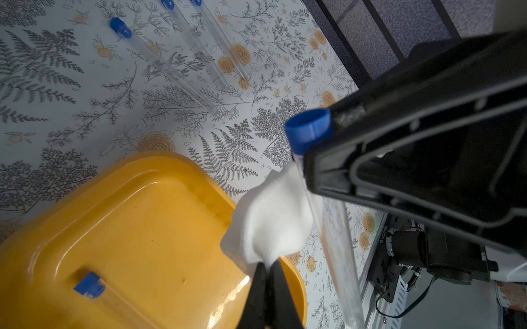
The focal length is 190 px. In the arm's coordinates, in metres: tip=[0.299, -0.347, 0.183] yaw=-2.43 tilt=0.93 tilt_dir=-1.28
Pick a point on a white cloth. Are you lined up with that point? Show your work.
White cloth: pixel (269, 229)
Going straight down, the gripper lands at: (203, 249)
Offset right in the image ≈ -0.003 m
Offset up in the image ≈ 0.018 m
Image right, in the arm's axes = (cos(yaw), sin(yaw)) = (cos(-2.43), sin(-2.43)) = (-0.757, -0.653)
Image up, in the arm's axes = (-sin(yaw), cos(yaw)) = (0.653, -0.757)
Move = offset right · image right + offset up · image up = -0.003 · (-0.757, -0.653) + 0.018 · (0.653, -0.757) = (0.014, -0.012) m
Goal = tip + move = (0.299, -0.347) + (0.014, -0.012) = (0.313, -0.359) m
Distance to move = √(0.014² + (-0.012)²) = 0.018 m
Lined up (within 0.02 m)? 0.018 < 0.02, so yes
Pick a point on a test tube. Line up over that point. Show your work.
Test tube: pixel (118, 25)
Going straight down, the gripper lands at: (203, 249)
Offset right in the image ≈ -0.136 m
Offset up in the image ≈ 0.251 m
Image right, in the arm's axes = (cos(yaw), sin(yaw)) = (cos(-2.43), sin(-2.43)) = (-0.757, -0.653)
Image up, in the arm's axes = (-sin(yaw), cos(yaw)) = (0.653, -0.757)
Move = offset right · image right + offset up · image up = -0.136 · (-0.757, -0.653) + 0.251 · (0.653, -0.757) = (0.267, -0.101) m
Goal = tip + move = (0.299, -0.347) + (0.267, -0.101) = (0.566, -0.448) m
Distance to move = √(0.267² + (-0.101)²) = 0.285 m
Lined up to begin with (within 0.02 m)? 0.285 ≥ 0.02, so no
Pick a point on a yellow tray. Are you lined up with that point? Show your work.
Yellow tray: pixel (140, 226)
Going straight down, the gripper lands at: (203, 249)
Offset right in the image ≈ -0.071 m
Offset up in the image ≈ 0.025 m
Image right, in the arm's axes = (cos(yaw), sin(yaw)) = (cos(-2.43), sin(-2.43)) = (-0.757, -0.653)
Image up, in the arm's axes = (-sin(yaw), cos(yaw)) = (0.653, -0.757)
Move = offset right · image right + offset up · image up = -0.071 · (-0.757, -0.653) + 0.025 · (0.653, -0.757) = (0.070, 0.027) m
Goal = tip + move = (0.299, -0.347) + (0.070, 0.027) = (0.369, -0.320) m
Distance to move = √(0.070² + 0.027²) = 0.075 m
Lined up (within 0.02 m)? 0.075 ≥ 0.02, so no
